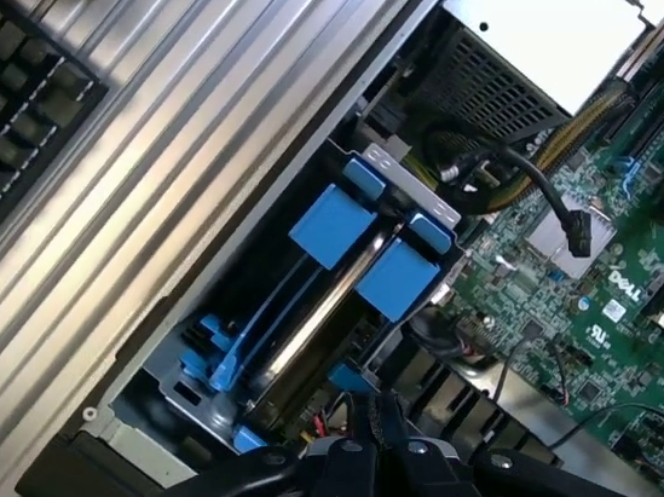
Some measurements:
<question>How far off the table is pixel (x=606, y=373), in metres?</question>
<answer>0.022 m</answer>
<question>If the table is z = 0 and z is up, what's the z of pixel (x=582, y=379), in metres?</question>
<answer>0.022 m</answer>
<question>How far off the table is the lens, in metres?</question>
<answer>0.339 m</answer>
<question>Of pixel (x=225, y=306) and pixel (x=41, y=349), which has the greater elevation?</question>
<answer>pixel (x=225, y=306)</answer>
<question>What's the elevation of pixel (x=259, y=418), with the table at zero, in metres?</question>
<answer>0.156 m</answer>
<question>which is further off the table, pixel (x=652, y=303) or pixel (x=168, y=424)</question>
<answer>pixel (x=168, y=424)</answer>
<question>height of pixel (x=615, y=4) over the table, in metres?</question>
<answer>0.171 m</answer>
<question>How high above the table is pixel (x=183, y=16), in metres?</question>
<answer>0.000 m</answer>
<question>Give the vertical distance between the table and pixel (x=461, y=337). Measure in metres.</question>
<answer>0.027 m</answer>
